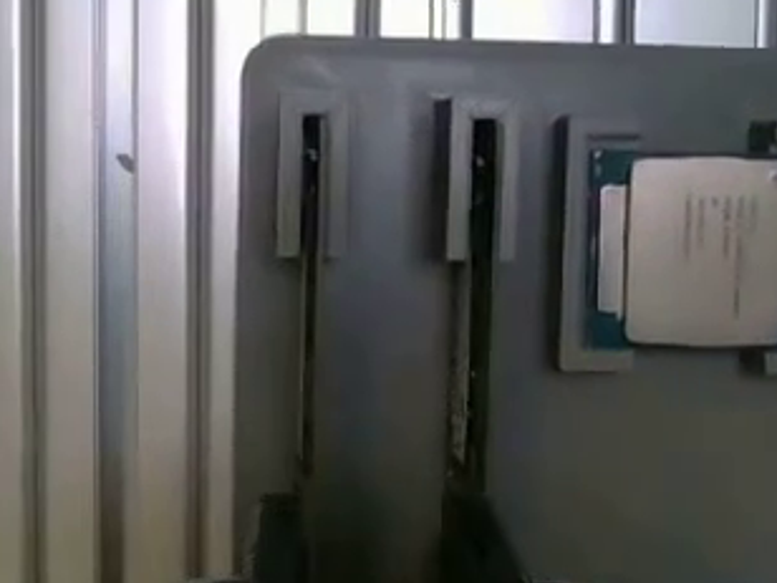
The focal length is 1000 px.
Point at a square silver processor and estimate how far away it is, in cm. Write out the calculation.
Position in the image: (712, 283)
Edges: (708, 157), (708, 347)
Size in the image = 347 - 157 = 190 px
True size ≈ 4.2 cm
Distance = focal length · true size / size in the image = 1000 · 4.2 / 190 = 22.1 cm
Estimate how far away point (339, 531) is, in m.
0.235
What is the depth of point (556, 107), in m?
0.232
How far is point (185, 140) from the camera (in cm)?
24.1
